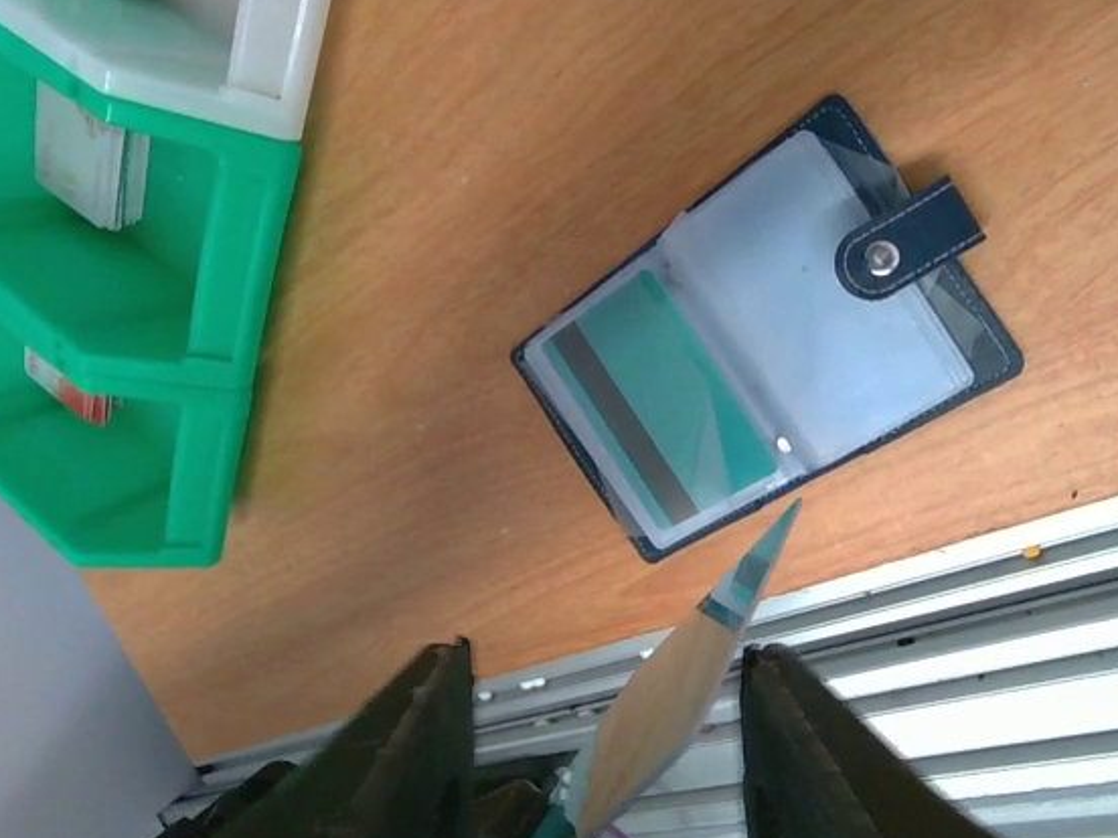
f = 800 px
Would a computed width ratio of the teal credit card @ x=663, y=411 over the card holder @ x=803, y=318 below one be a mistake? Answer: No.
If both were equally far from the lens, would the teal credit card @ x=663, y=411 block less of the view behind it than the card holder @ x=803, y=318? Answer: Yes.
